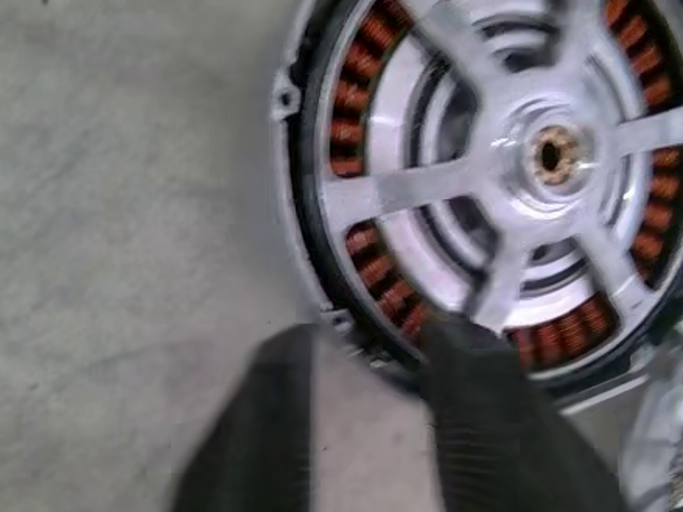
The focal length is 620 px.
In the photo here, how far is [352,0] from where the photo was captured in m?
0.11

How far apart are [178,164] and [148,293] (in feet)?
0.08

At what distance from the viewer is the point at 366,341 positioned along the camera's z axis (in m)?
0.11

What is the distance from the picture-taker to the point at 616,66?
0.13 m

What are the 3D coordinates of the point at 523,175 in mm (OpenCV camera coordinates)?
(34, -15, 117)

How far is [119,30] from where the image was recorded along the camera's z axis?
0.11 metres

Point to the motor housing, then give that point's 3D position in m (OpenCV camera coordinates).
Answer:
[367,73], at (0.005, -0.032, 0.111)

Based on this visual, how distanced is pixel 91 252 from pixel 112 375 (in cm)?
2.3

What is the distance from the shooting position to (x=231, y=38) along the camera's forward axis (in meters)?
0.12

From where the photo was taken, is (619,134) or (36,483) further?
(619,134)

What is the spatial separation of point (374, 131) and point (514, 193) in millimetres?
29

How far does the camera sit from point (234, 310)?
4.66 inches

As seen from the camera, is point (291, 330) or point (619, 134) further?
point (619, 134)

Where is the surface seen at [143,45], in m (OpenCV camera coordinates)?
(-0.035, -0.037, 0.110)

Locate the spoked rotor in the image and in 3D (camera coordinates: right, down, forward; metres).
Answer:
(445,190), at (0.019, -0.012, 0.114)

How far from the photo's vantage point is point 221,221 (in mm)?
117

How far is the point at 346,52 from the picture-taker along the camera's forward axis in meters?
0.11
